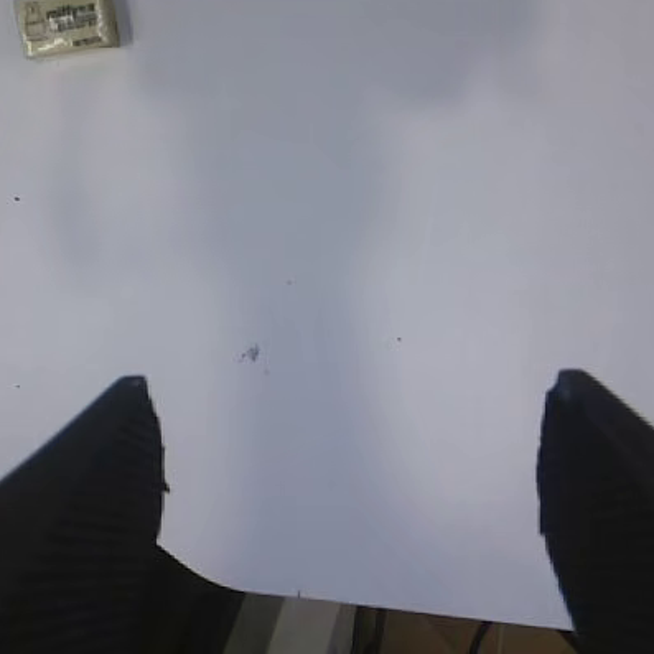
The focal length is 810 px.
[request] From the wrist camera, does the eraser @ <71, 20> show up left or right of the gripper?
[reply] The answer is left.
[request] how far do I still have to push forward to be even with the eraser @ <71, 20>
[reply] 7.7 inches forward.
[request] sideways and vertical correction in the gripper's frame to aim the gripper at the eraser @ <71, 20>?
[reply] It's 3.6 inches left and 0.8 inches up in the gripper's frame.
